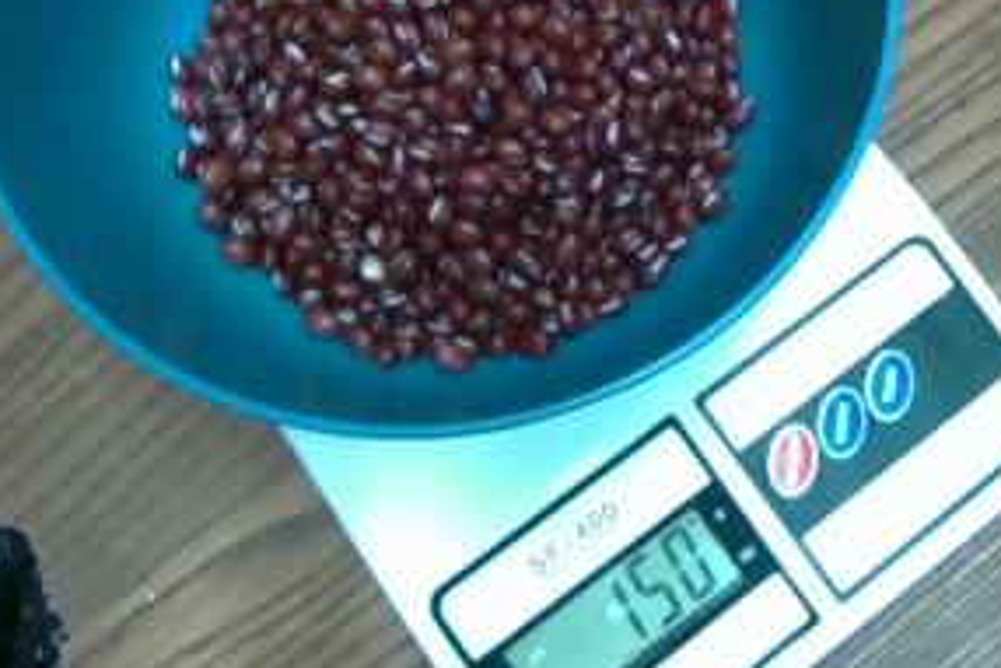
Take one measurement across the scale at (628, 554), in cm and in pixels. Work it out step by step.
Actual size ≈ 15.3 cm
Opposite edges: (422, 645), (979, 275)
Size in pixels = √((979 - 422)² + (645 - 275)²) = 669 px
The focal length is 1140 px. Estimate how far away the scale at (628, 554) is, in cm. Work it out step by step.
Depth = focal length · actual size / size in pixels = 1140 · 15.3 / 669 = 26.1 cm
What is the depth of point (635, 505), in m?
0.255
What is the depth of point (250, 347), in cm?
22.1
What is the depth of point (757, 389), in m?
0.262
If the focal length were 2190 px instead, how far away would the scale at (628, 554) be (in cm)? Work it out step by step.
Depth = focal length · actual size / size in pixels = 2190 · 15.3 / 669 = 50.1 cm
